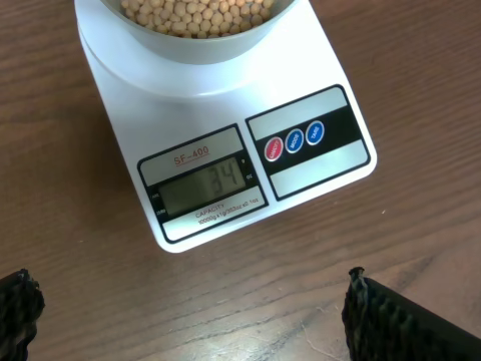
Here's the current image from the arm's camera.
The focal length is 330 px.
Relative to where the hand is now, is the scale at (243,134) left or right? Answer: right
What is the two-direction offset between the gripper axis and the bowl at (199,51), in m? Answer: right 0.003 / up 0.058
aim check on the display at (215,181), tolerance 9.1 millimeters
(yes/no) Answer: No
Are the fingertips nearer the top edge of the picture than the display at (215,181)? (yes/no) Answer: No
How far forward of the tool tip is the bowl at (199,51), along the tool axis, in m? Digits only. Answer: 0.114
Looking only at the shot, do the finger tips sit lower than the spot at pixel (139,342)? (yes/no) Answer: No
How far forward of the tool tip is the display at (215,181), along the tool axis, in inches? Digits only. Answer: 4.4
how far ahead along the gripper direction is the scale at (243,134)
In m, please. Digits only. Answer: 0.128
